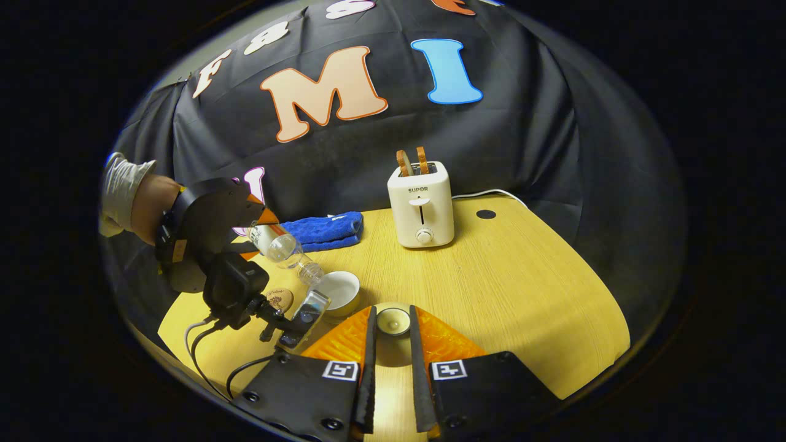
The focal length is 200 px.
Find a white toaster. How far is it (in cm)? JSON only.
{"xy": [421, 203], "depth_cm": 34.4}
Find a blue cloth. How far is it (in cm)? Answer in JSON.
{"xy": [323, 234], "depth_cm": 50.5}
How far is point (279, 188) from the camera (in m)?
0.661
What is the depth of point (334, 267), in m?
0.421
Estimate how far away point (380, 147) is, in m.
0.566
